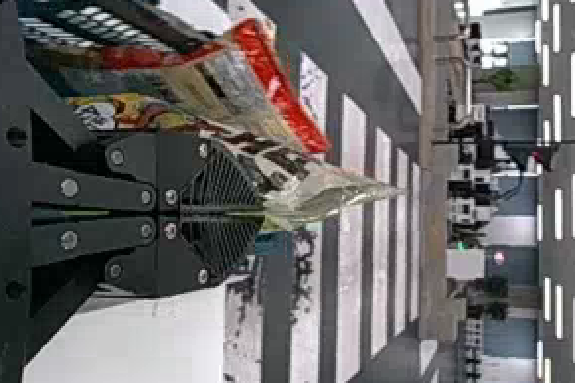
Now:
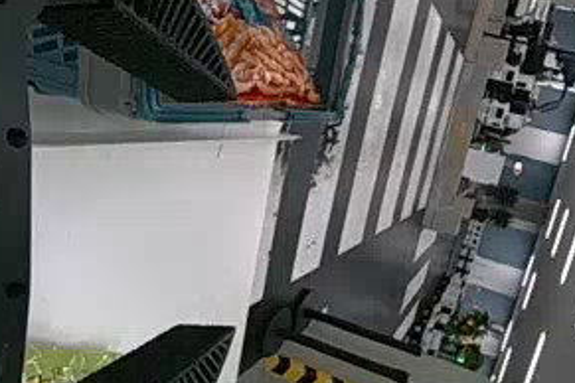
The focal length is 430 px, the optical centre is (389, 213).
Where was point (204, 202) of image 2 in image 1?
[141, 373]
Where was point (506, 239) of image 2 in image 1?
[509, 331]
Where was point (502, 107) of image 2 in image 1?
[468, 203]
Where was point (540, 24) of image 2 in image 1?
[481, 124]
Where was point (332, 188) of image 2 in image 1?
[316, 320]
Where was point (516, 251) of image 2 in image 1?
[523, 341]
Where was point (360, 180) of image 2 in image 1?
[344, 305]
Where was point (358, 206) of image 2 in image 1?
[347, 332]
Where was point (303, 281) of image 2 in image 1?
out of view
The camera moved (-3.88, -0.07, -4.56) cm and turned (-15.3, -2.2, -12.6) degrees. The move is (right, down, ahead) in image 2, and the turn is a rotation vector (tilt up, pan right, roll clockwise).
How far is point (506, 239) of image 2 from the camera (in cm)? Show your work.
Same point in image 1: (509, 331)
Lens distortion: small
Without the rotation = (509, 331) rotated by (15.3, 2.2, 12.6) degrees = (506, 239)
Shift in x = 506 - 506 = 0 px, too small to triangulate
Depth by eye: about 1496.6 cm
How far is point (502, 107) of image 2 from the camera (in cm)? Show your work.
Same point in image 1: (468, 203)
Lens distortion: small
Without the rotation = (468, 203) rotated by (15.3, 2.2, 12.6) degrees = (502, 106)
Shift in y = 106 - 107 = -1 px, too small to triangulate
Depth by eye: about 880.3 cm
